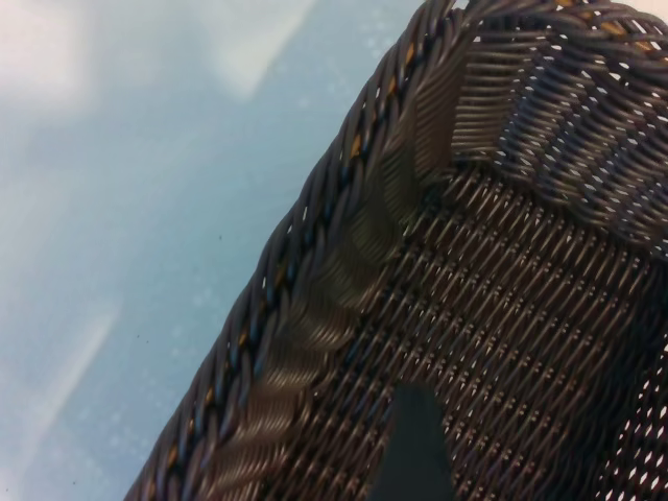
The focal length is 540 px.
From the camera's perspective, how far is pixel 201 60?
0.238 m

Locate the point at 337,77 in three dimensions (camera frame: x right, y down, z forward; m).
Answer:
(-0.001, -0.070, 0.239)

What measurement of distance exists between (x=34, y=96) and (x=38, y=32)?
0.095 feet

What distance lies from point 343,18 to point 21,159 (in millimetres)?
152

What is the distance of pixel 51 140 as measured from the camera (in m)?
0.233

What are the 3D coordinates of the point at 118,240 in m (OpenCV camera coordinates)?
(-0.095, 0.002, 0.232)

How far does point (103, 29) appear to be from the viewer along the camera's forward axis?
0.786ft

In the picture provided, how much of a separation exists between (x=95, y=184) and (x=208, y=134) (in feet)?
0.173

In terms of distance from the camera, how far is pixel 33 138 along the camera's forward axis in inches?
9.17

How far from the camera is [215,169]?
0.235 meters

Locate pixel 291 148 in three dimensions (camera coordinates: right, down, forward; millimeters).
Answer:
(-21, -39, 237)

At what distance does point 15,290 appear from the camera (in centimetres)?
22.7

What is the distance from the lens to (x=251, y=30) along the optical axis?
0.240 m

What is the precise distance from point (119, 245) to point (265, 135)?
0.258 feet

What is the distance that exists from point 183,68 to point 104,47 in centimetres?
3.5

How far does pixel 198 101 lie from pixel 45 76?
2.62 inches

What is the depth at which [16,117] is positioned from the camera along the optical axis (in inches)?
9.19

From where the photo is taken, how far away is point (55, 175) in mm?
233
